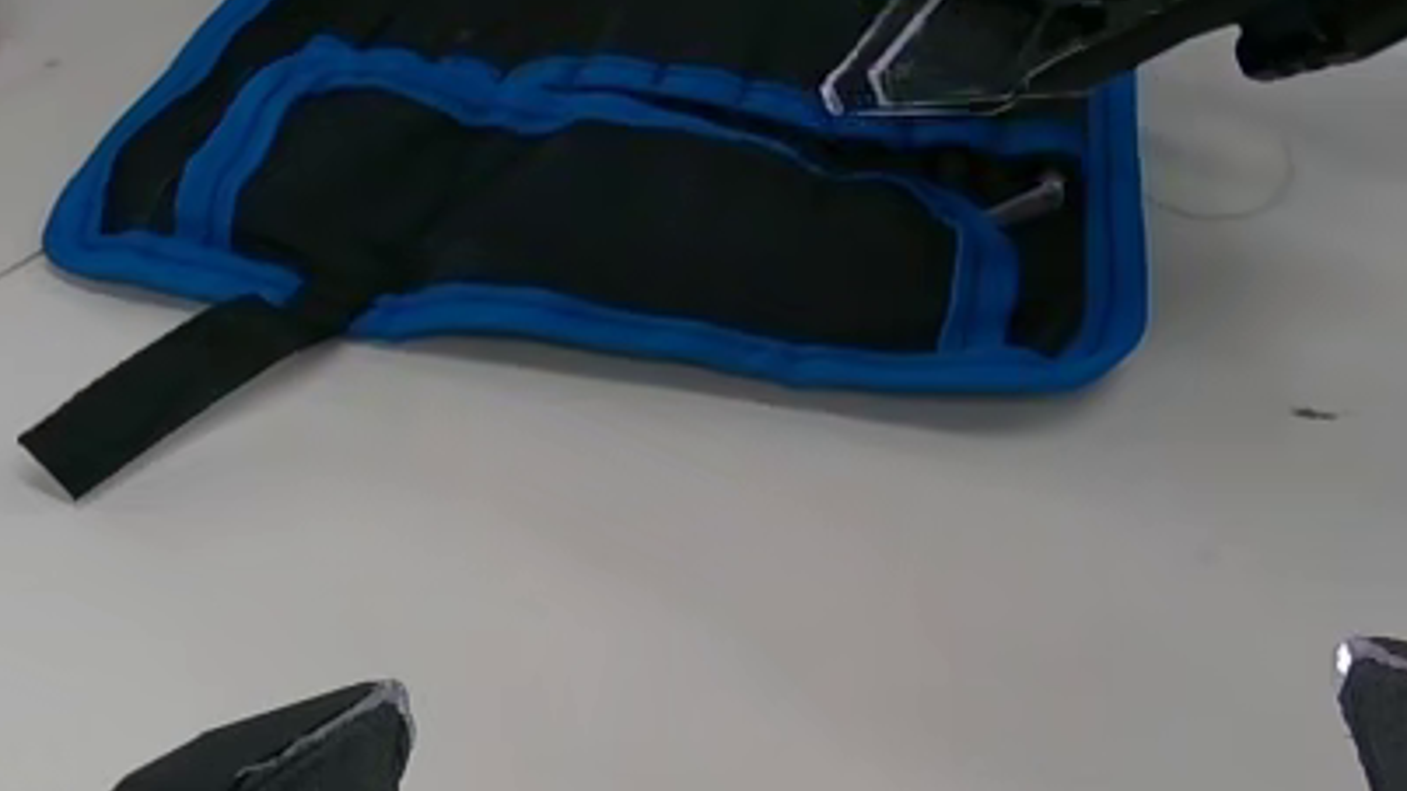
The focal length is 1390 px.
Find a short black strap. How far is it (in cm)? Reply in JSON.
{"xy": [243, 337], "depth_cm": 25.9}
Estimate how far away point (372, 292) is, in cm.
26.8
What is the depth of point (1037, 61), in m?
0.23
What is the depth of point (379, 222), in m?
0.28
